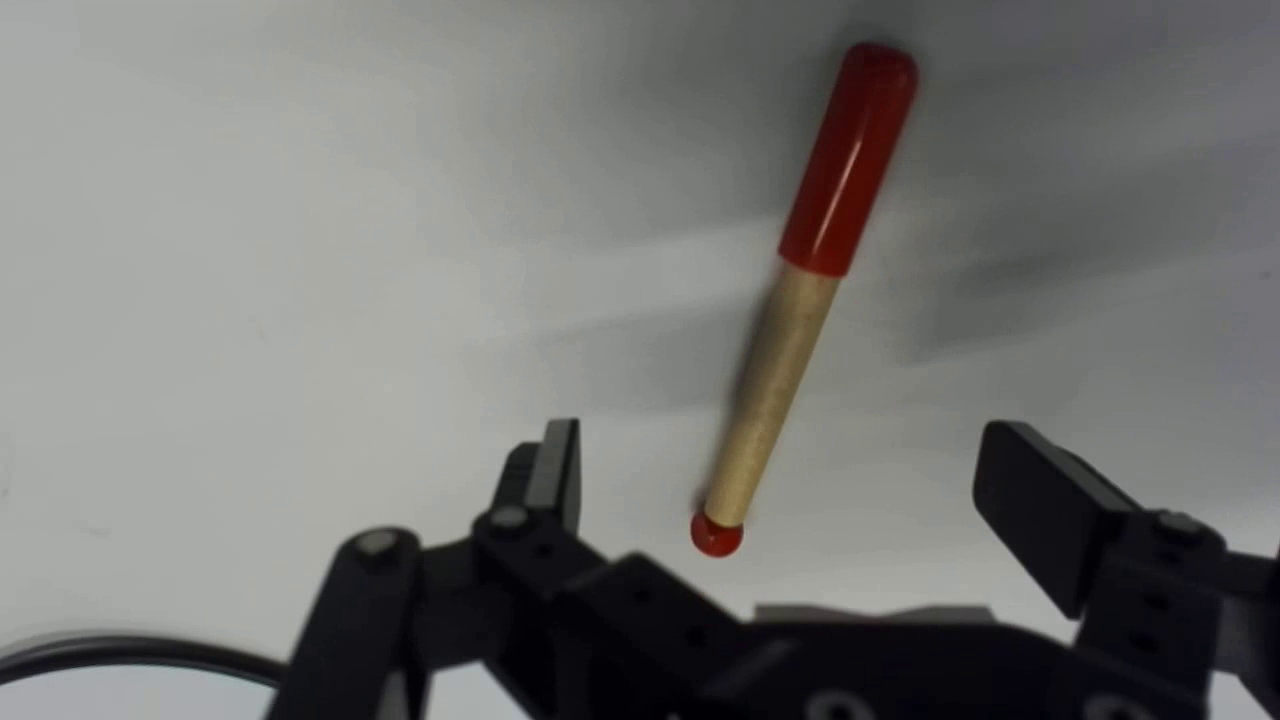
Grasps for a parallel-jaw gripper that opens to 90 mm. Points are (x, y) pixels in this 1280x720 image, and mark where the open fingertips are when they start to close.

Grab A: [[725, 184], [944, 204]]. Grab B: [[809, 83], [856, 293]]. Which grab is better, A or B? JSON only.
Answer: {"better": "A", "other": "slips"}

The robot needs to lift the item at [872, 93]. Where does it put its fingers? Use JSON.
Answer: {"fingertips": [[690, 196], [932, 295]]}

